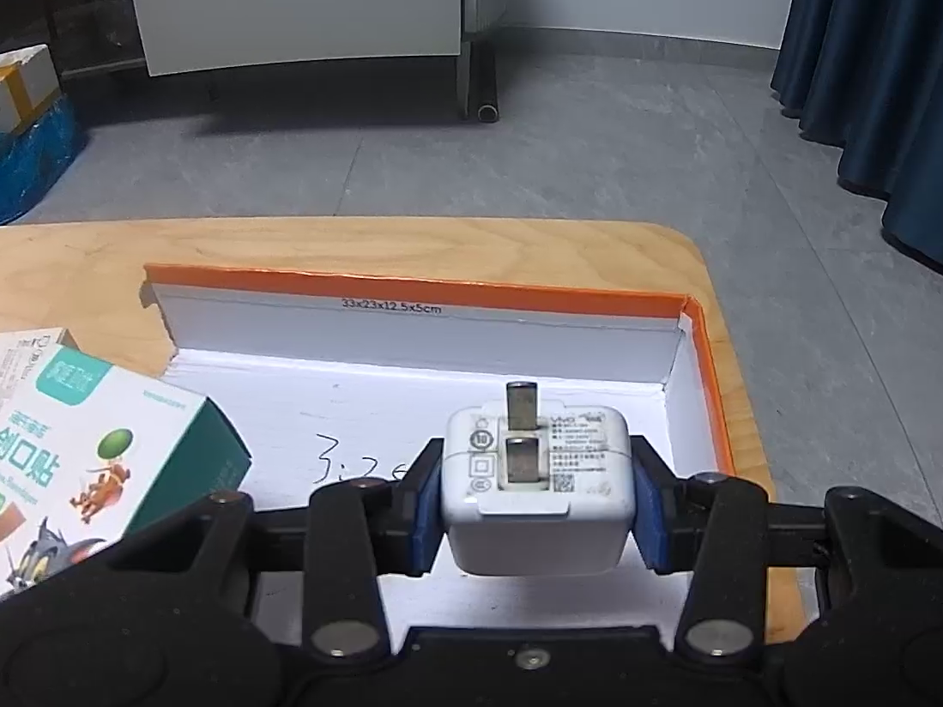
Input: I'd like to know the distance between the white plug at pixel x=535, y=482 and the orange-rimmed box at pixel x=335, y=377.
Output: 16.3 centimetres
Input: Give me the width of the white plug, please.
Output: 3.6 centimetres
Input: the depth at the white plug?
Output: 11.5 centimetres
